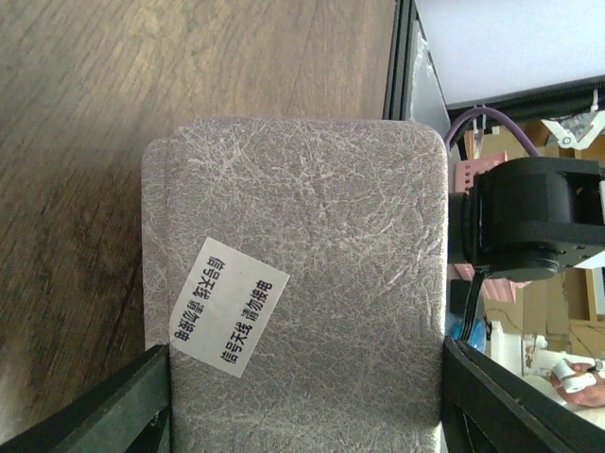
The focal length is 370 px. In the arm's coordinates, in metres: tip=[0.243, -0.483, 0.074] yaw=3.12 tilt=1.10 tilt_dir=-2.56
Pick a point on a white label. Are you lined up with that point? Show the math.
White label: at (231, 319)
Where the gripper would land if lowered vertically: (308, 364)
Error right in the image ≈ -0.019 m
Error up in the image ≈ 0.014 m
Image right, in the arm's axes = (cos(yaw), sin(yaw)) = (cos(3.12), sin(3.12)) = (-1.000, 0.022)
Image up, in the arm's axes = (-sin(yaw), cos(yaw)) = (-0.022, -1.000)
Move = error right · image right + error up · image up = -0.019 · (-1.000, 0.022) + 0.014 · (-0.022, -1.000) = (0.019, -0.014) m
New position = tip + move = (0.243, -0.483) + (0.019, -0.014) = (0.262, -0.497) m
Distance to move = √(0.019² + (-0.014)²) = 0.024 m
Lined up (within 0.02 m)? 0.024 ≥ 0.02, so no
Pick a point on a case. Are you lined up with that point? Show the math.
Case: at (302, 236)
Where the gripper would land if lowered vertically: (308, 364)
Error right in the image ≈ -0.013 m
Error up in the image ≈ 0.032 m
Image right, in the arm's axes = (cos(yaw), sin(yaw)) = (cos(3.12), sin(3.12)) = (-1.000, 0.022)
Image up, in the arm's axes = (-sin(yaw), cos(yaw)) = (-0.022, -1.000)
Move = error right · image right + error up · image up = -0.013 · (-1.000, 0.022) + 0.032 · (-0.022, -1.000) = (0.012, -0.032) m
New position = tip + move = (0.243, -0.483) + (0.012, -0.032) = (0.255, -0.515) m
Distance to move = √(0.012² + (-0.032)²) = 0.034 m
Lined up (within 0.02 m)? 0.034 ≥ 0.02, so no
